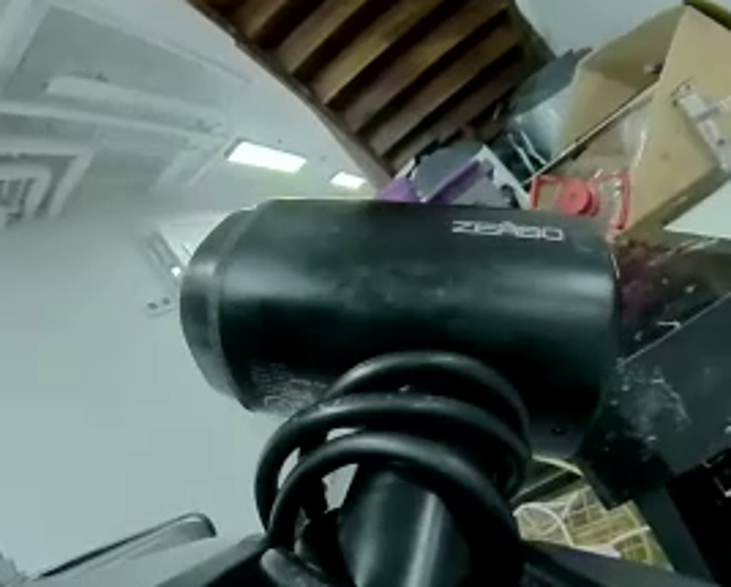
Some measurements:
How far from the camera would you say the surface at (x=121, y=116) is? Answer in centimeters. Round it. Leave out the unit.
201

Which is more close to camera, the surface at (x=418, y=176) or the surface at (x=309, y=539)?
surface at (x=309, y=539)

Check: the surface at (x=388, y=427) nearer than 10 cm to camera? Write 1 for yes and 0 for no.
1

How far is the surface at (x=306, y=296) from me, looking through this camera? Answer in centimeters. Round it. Leave out the unit.
10

